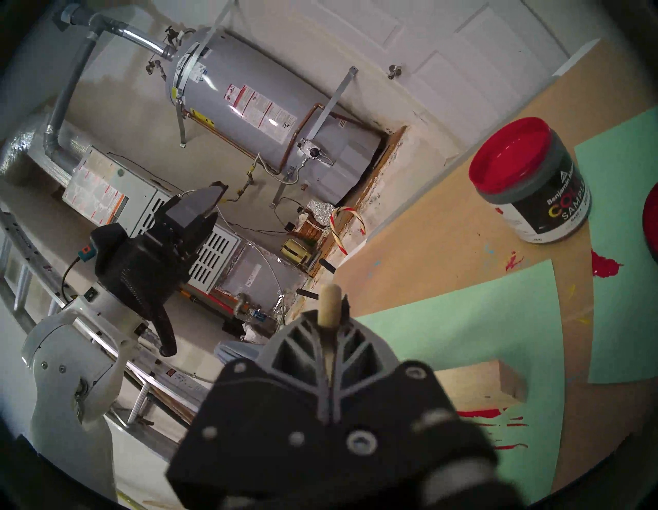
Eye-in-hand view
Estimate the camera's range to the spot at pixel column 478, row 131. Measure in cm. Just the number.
129.0
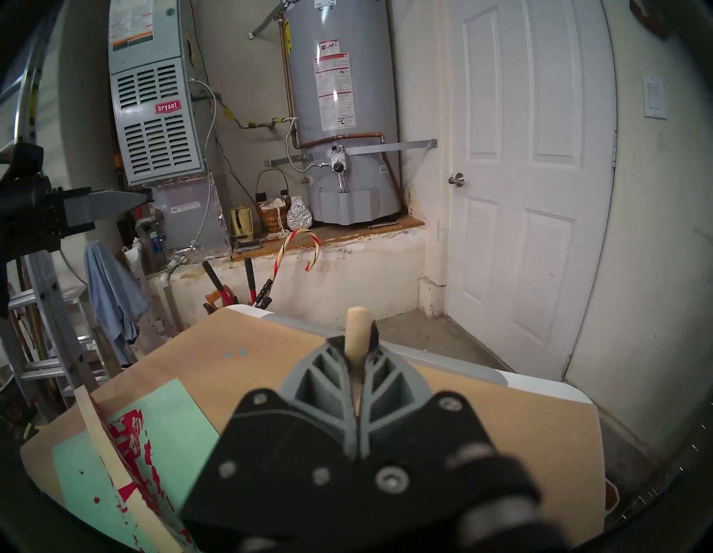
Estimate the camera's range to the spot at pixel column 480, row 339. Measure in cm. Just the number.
145.2
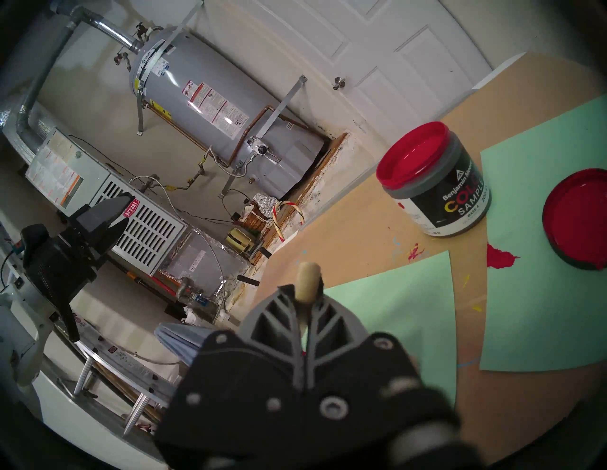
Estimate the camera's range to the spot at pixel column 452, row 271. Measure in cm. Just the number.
17.2
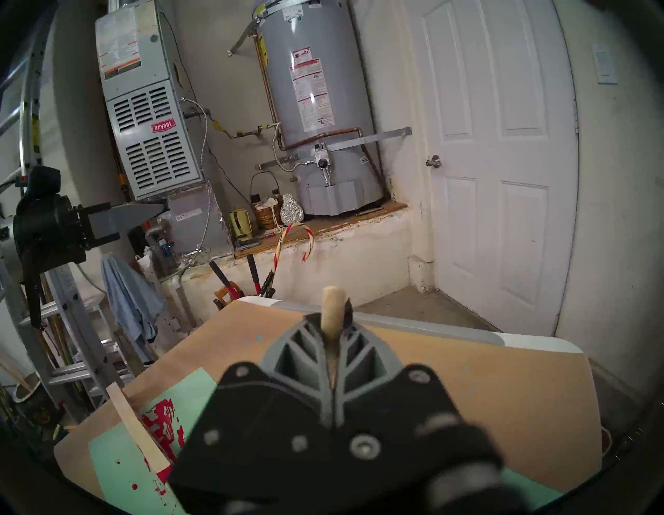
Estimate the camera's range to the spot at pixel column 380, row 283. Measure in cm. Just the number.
177.0
